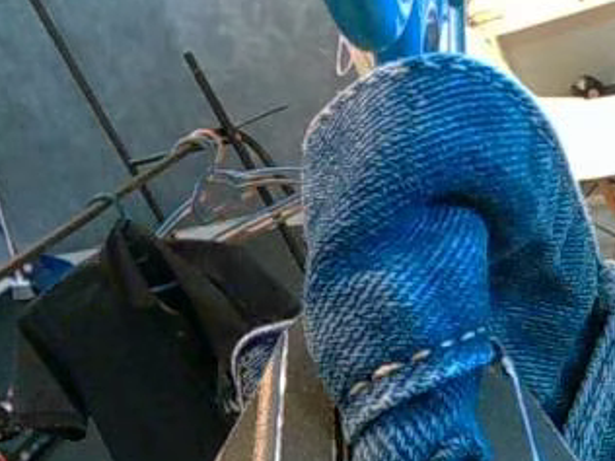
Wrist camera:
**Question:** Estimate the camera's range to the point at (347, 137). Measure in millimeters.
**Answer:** About 84 mm.

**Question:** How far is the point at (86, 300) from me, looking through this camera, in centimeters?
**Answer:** About 102.0 cm.

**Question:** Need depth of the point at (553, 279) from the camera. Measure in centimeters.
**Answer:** About 10.3 cm.

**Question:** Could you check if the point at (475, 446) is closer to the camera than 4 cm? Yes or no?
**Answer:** No.

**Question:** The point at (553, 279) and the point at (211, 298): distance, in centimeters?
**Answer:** About 93.7 cm.

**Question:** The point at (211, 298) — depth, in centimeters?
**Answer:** About 102.3 cm.

